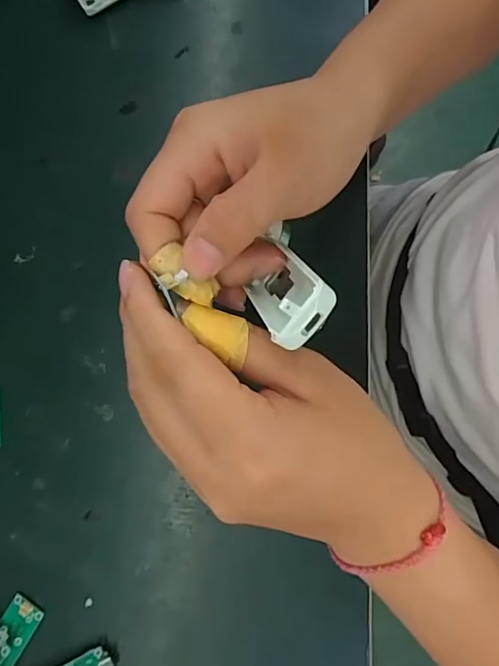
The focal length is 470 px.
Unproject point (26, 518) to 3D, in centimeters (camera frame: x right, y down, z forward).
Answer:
(-12.9, 10.4, 27.7)

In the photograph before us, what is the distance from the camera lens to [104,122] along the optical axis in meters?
0.31

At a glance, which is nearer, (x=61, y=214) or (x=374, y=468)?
(x=374, y=468)

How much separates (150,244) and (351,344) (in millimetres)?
667

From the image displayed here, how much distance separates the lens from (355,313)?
779 millimetres

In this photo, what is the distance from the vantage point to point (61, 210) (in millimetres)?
297

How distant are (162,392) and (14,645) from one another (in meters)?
0.20

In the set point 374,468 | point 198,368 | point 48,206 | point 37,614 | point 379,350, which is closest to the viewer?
point 198,368

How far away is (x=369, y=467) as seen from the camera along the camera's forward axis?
17.2cm

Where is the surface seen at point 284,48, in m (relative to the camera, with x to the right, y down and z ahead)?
(0.026, -0.210, 0.324)

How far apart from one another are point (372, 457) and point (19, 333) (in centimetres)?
22.1

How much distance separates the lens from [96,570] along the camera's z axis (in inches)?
10.78

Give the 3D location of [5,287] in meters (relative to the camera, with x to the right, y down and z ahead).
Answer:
(-0.157, -0.030, 0.289)

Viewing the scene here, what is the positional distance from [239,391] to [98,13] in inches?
12.48

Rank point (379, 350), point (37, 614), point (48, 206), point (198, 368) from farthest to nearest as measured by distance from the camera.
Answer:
point (379, 350) → point (48, 206) → point (37, 614) → point (198, 368)

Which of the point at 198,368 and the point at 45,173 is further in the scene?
the point at 45,173

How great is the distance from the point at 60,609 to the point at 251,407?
0.670 ft

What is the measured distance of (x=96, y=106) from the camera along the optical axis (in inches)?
12.15

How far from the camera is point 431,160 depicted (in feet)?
1.60

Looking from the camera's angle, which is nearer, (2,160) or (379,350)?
(2,160)

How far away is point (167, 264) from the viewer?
0.527ft

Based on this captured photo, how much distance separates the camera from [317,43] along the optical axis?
1.063ft

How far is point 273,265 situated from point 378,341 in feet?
0.73
